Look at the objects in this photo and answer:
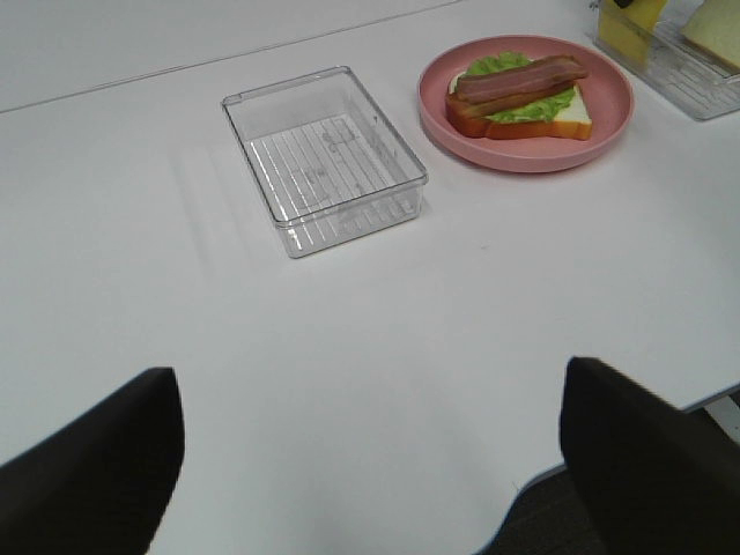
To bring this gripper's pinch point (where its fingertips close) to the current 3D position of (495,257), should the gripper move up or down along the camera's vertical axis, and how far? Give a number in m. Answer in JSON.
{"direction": "up", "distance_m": 0.028}

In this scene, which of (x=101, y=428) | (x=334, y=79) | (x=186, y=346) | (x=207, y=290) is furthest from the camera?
(x=334, y=79)

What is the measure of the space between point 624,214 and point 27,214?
533 mm

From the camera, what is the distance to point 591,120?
21.39 inches

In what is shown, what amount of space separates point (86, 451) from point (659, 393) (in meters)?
0.388

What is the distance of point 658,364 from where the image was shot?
1.306 feet

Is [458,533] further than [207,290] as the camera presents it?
No

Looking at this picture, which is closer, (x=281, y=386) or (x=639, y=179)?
(x=281, y=386)

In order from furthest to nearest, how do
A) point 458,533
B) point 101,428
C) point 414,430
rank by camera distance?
point 414,430
point 458,533
point 101,428

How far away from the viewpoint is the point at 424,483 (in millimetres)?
351

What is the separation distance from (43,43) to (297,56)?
1.090 ft

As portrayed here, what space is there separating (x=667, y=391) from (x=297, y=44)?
0.556 m

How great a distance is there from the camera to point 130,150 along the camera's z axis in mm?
580

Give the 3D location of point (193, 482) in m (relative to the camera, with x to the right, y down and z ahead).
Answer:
(-0.108, 0.143, 0.357)

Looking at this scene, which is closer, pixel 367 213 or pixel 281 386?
pixel 281 386

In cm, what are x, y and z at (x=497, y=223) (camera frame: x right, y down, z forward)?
(11.2, -2.5, 49.4)

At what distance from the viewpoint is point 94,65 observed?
69.1 cm

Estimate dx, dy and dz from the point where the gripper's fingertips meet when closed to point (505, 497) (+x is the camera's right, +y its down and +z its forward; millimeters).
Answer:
(82, 115, 223)

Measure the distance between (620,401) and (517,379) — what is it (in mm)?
311

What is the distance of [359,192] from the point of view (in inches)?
20.74

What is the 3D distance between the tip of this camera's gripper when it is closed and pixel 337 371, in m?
0.289

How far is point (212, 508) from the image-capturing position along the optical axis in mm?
347

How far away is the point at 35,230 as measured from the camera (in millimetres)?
510

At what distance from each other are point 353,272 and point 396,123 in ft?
0.669

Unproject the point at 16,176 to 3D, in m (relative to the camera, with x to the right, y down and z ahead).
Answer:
(-0.342, -0.074, 0.561)

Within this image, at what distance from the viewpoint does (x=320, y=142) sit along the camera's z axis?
578 millimetres

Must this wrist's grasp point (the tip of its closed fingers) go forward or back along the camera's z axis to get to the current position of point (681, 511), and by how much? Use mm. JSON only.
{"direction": "back", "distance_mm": 41}
